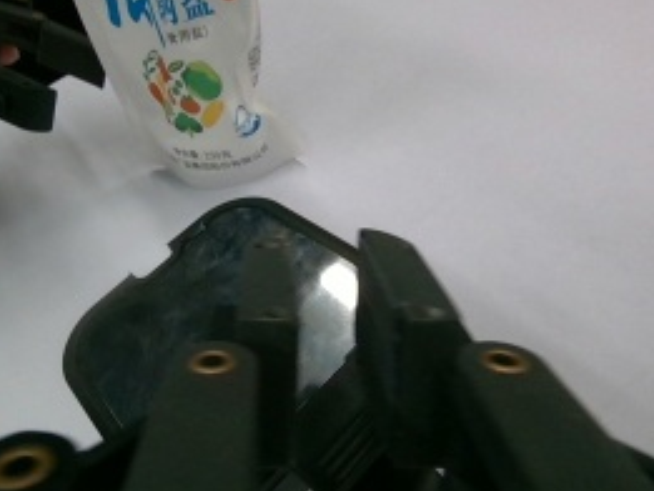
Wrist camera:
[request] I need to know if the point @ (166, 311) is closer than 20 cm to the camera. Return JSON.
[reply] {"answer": true}
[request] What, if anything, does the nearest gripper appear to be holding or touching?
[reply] Possibly the dark, shiny object
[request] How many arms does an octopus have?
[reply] Eight arms
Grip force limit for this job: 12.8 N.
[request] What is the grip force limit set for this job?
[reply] The grip force limit is 12.8 N.
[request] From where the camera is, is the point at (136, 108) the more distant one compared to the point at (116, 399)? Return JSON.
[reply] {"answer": true}
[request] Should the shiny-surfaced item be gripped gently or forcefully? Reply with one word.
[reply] Gently
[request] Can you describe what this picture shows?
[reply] A black gripper is over a dark, shiny object with rounded corners on a white surface, with a white printed pouch behind it and part of another dark device at the top left.
